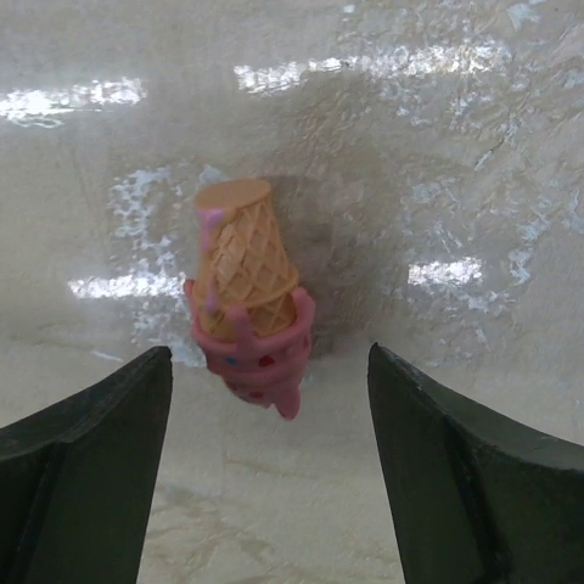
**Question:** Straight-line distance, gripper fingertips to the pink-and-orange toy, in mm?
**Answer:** 26 mm

